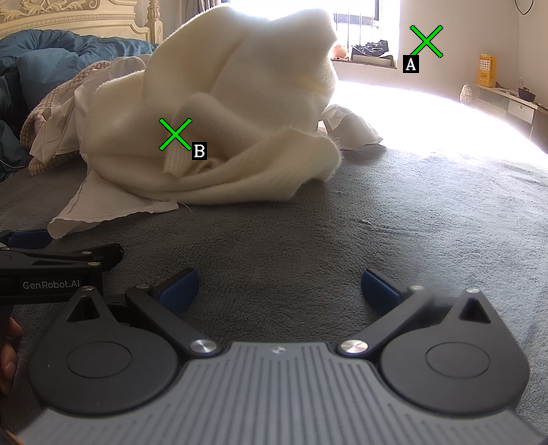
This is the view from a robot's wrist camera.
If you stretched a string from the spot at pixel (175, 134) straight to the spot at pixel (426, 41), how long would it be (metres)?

Close to 2.180 meters.

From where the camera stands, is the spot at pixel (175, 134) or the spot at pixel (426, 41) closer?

That's the spot at pixel (175, 134).

